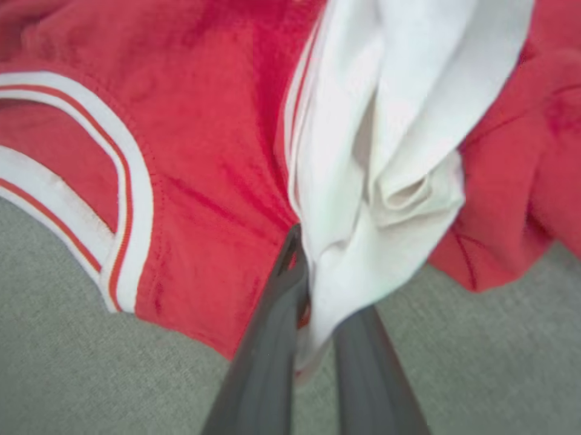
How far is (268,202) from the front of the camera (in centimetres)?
13.1

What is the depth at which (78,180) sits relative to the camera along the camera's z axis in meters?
0.150

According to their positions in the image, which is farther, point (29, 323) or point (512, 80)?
point (29, 323)

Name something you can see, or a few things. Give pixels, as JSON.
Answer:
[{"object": "bunched white sleeve", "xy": [371, 180]}]

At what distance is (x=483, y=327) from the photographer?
12.3cm

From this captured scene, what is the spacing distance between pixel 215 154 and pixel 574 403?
197 mm

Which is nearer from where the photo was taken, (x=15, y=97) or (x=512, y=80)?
(x=512, y=80)

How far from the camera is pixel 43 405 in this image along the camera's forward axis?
14.9 centimetres

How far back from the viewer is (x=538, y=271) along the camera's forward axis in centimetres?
12.4

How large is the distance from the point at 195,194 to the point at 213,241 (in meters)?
0.024

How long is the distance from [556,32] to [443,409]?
0.515 ft

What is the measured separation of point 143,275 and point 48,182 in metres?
0.072

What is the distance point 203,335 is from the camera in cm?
13.4

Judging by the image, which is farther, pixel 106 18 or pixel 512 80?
pixel 106 18

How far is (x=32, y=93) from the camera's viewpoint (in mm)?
150

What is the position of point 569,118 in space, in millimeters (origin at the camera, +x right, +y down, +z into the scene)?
(101, -36, 97)

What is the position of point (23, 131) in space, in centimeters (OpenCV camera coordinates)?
(-13.8, -4.5, 15.5)

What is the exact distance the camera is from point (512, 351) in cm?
12.2
